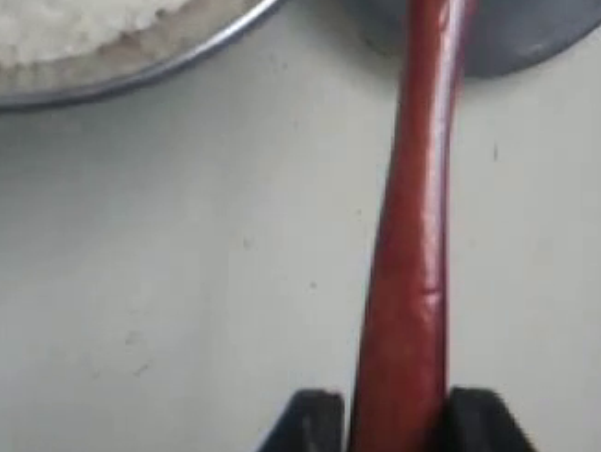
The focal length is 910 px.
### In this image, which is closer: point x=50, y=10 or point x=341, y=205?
point x=50, y=10

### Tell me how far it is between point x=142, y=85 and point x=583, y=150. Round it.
26 centimetres

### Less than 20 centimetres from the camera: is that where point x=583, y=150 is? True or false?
false

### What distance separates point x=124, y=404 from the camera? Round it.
27 centimetres

